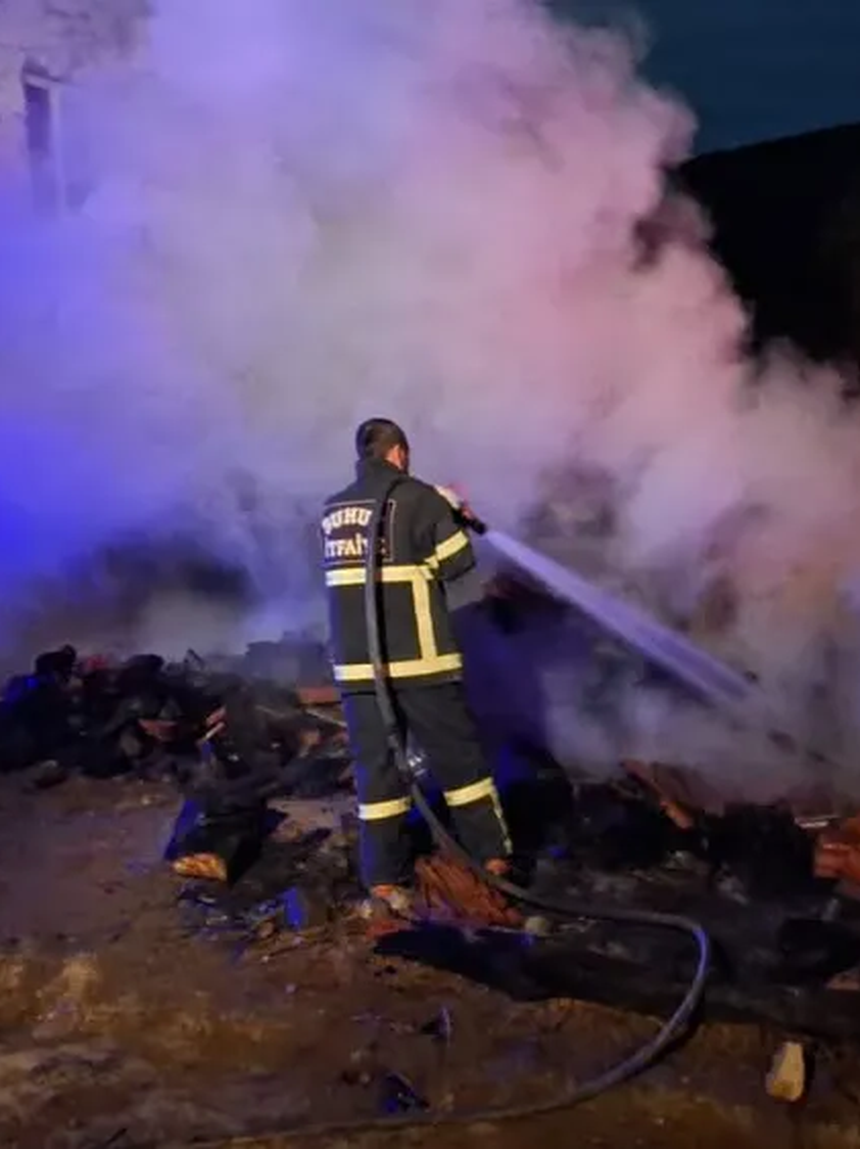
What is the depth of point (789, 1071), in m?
4.434
